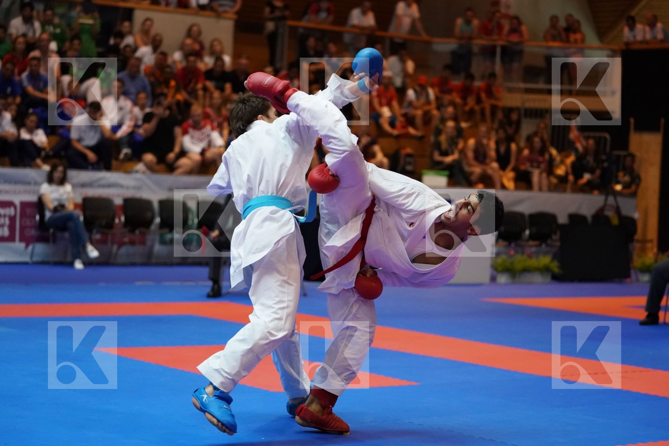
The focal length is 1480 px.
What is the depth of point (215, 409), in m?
6.245
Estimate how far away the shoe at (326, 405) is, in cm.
675.0
